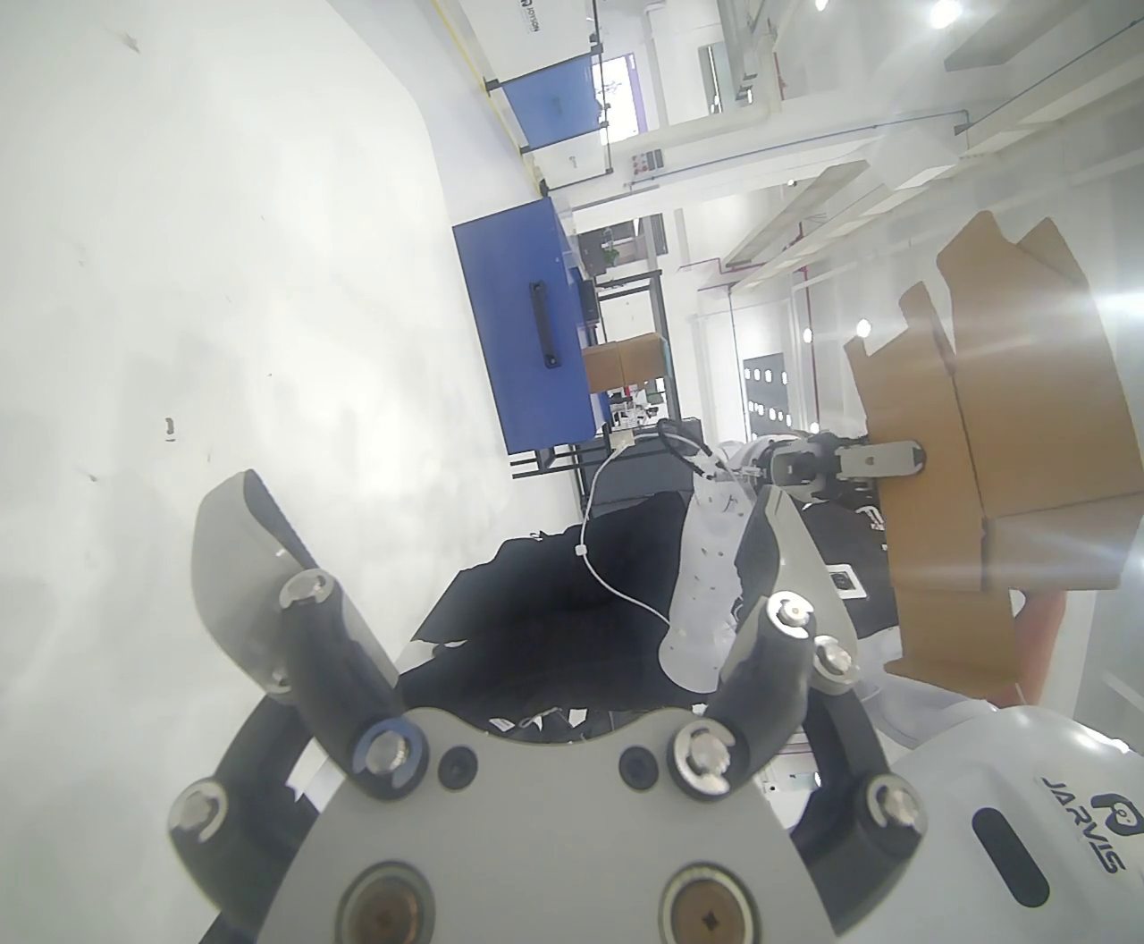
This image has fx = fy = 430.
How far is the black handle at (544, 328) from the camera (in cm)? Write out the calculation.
Real size ≈ 13.7 cm
Endpoints: (535, 282), (553, 367)
Size in pixels = √((553 - 535)² + (367 - 282)²) = 87 px
Distance from the camera = focal length · real size / size in pixels = 430 · 13.7 / 87 = 67.7 cm
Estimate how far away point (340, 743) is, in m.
0.06
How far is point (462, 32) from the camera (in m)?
3.22
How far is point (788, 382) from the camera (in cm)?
698.7
